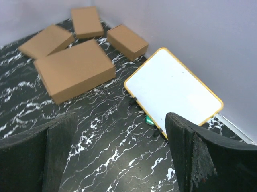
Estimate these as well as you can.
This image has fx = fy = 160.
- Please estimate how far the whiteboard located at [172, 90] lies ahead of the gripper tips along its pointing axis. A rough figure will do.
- 285 mm
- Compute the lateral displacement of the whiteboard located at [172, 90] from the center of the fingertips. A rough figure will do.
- right by 166 mm
